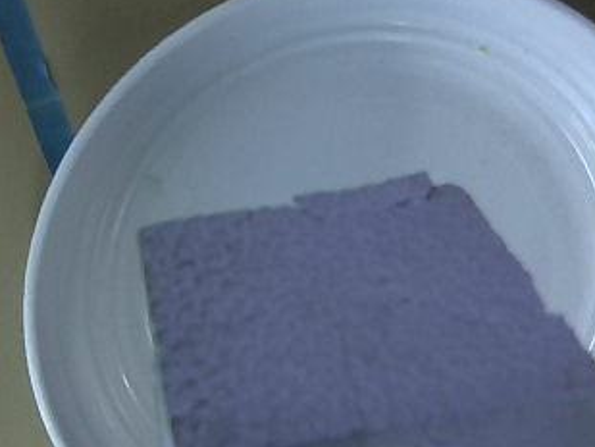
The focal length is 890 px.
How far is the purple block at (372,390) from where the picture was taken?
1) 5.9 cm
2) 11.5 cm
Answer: 2
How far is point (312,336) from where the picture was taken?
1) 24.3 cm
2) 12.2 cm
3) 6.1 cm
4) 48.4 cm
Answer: 2
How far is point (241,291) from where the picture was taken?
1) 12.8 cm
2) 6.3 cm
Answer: 1
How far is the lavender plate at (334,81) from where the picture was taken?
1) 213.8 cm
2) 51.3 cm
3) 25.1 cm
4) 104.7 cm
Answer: 3
